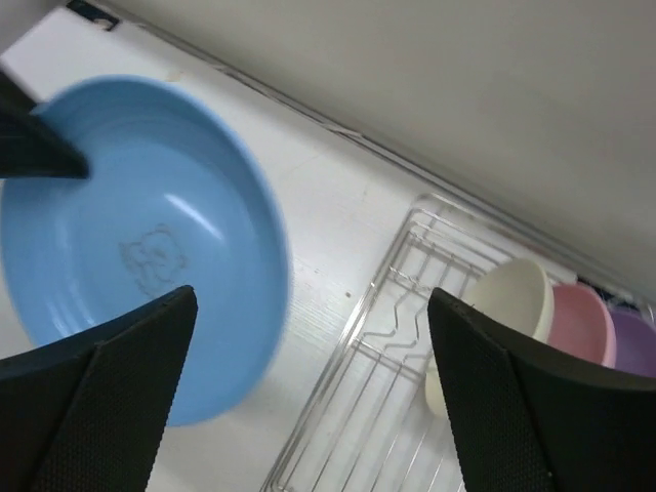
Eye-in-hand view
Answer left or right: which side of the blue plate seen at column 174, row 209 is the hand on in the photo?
right
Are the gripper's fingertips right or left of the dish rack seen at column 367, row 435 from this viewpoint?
left
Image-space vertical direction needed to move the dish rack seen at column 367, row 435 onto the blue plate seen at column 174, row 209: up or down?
up
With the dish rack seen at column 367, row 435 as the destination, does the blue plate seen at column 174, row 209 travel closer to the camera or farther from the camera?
farther
